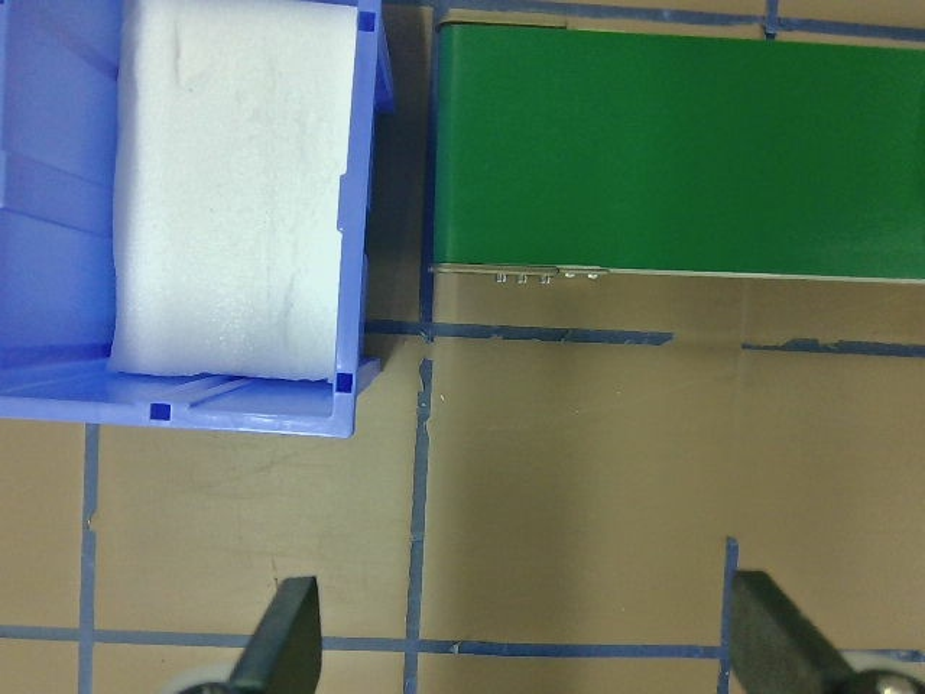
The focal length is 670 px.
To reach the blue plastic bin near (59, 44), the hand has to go left.
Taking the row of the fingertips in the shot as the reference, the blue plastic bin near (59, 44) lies above it.
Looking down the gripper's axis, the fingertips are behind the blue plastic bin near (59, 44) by 249 mm.
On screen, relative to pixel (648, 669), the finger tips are higher.
